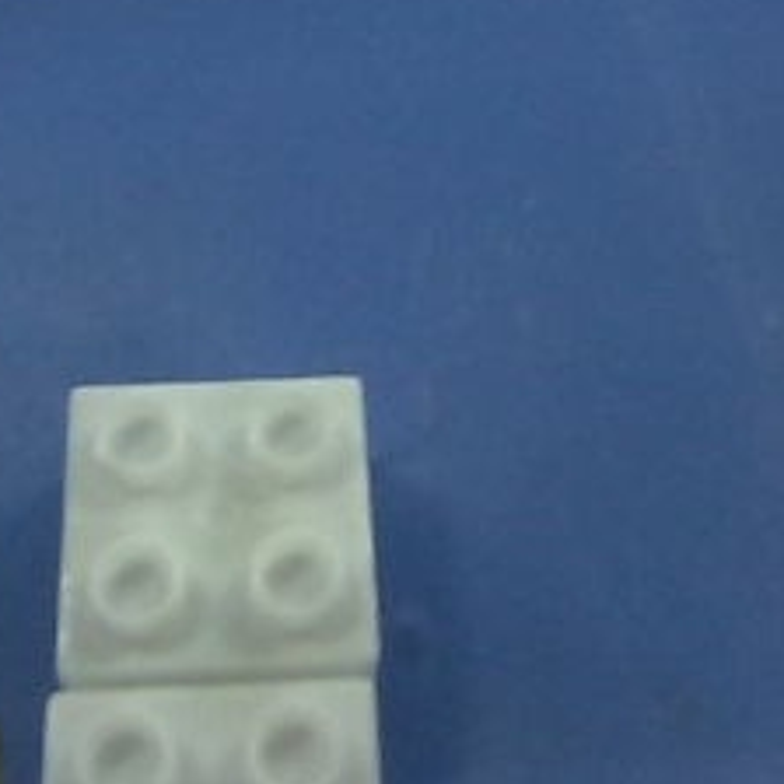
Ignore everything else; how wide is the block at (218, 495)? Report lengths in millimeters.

32

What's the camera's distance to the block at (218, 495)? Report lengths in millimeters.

174

